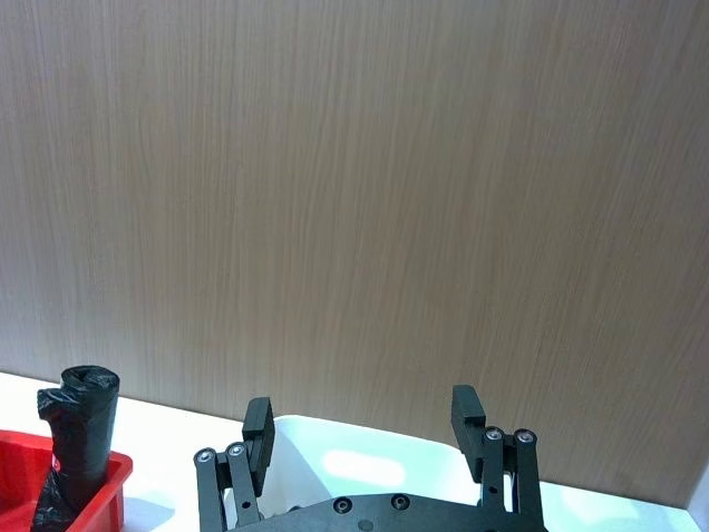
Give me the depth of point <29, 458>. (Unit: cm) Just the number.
40.5
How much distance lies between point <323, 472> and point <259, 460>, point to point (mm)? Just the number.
319
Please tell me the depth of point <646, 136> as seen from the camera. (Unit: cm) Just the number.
40.6
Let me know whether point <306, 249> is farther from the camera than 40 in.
no
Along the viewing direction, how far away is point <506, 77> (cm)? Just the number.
40.7
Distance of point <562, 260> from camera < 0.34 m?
no
